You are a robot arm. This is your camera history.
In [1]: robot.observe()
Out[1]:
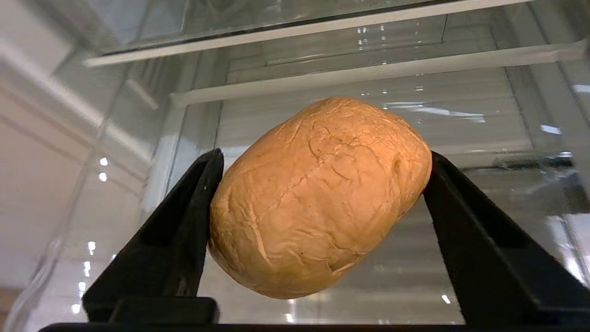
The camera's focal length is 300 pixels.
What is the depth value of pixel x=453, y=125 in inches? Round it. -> 13 in
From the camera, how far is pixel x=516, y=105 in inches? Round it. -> 13 in
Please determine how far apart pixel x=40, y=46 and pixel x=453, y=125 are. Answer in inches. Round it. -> 16 in
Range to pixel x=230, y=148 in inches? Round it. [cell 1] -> 14 in
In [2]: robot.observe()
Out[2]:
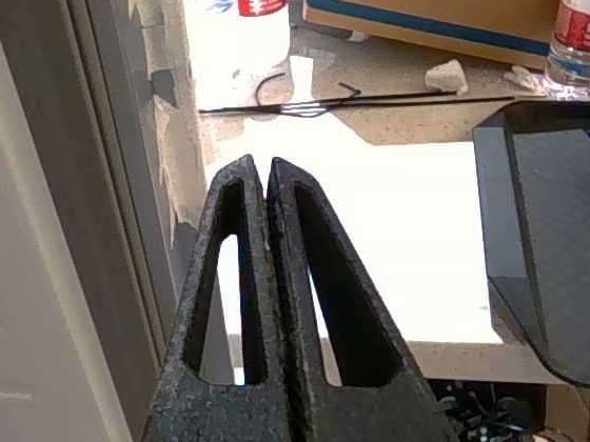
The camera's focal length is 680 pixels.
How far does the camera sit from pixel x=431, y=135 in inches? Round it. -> 27 in
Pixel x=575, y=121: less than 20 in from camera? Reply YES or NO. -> NO
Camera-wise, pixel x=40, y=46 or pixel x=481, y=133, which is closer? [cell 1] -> pixel x=40, y=46
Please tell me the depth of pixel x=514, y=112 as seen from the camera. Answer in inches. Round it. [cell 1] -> 13 in
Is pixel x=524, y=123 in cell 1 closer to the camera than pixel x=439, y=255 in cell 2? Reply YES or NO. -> YES
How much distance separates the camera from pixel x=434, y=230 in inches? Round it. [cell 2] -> 23 in
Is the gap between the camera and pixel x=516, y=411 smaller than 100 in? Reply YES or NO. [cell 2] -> YES
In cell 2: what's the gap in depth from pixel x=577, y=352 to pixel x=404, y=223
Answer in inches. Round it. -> 5 in
